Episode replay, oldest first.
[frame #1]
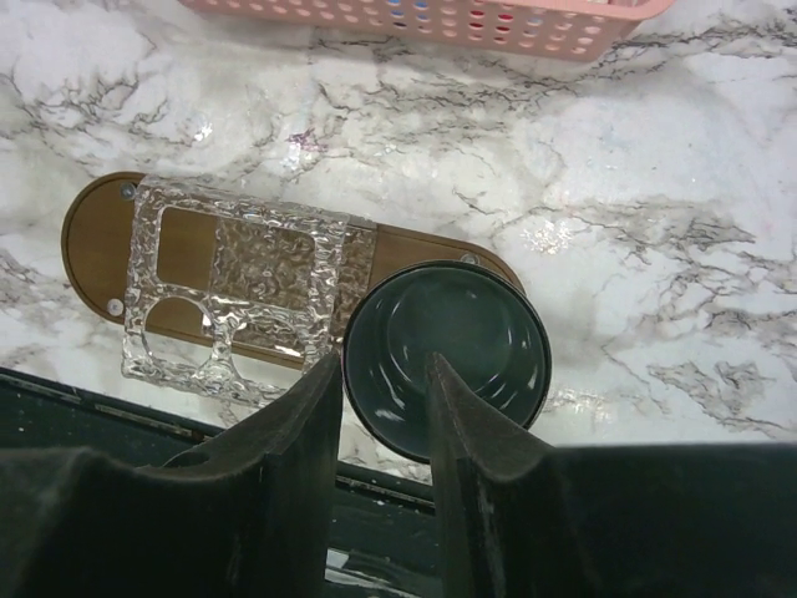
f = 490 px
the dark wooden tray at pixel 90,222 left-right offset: left 198 millimetres
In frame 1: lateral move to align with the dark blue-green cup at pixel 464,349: right 43 millimetres
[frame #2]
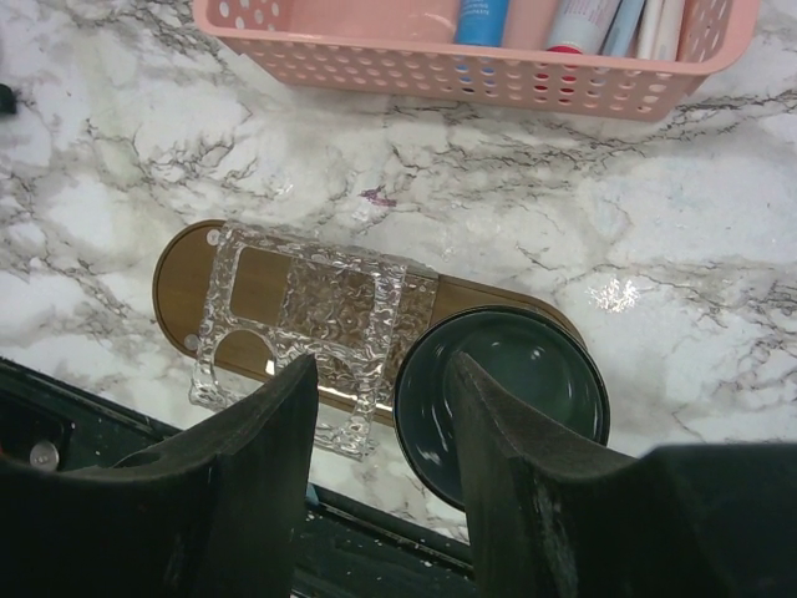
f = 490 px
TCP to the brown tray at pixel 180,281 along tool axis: 158 millimetres
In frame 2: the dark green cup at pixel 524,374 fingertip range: 155 millimetres
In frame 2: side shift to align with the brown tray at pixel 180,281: left 153 millimetres
